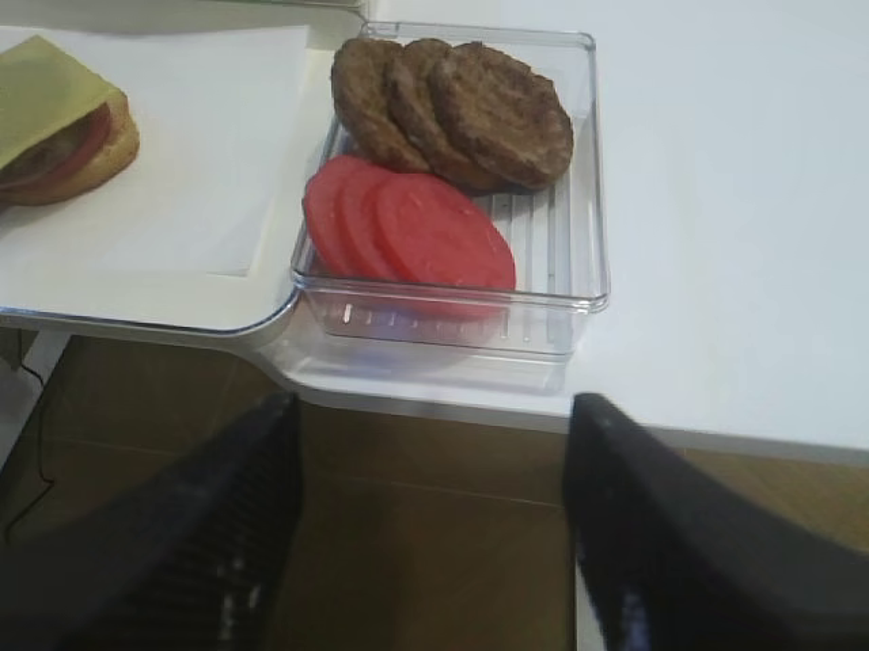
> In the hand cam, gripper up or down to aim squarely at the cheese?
Go up.
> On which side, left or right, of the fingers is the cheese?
Left for the cheese.
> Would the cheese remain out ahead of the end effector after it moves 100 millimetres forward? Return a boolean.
True
